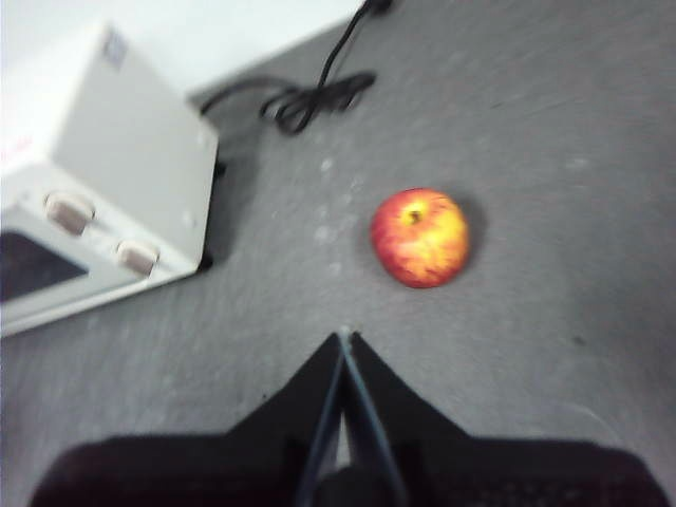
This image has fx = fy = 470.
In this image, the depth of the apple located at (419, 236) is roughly 13.9 in.
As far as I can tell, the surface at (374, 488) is 3.4 in from the camera.
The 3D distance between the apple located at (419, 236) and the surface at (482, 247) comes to 2.8 in.
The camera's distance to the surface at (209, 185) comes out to 21.6 in.
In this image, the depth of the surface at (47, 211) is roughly 15.1 in.
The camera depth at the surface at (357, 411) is 3.9 in.
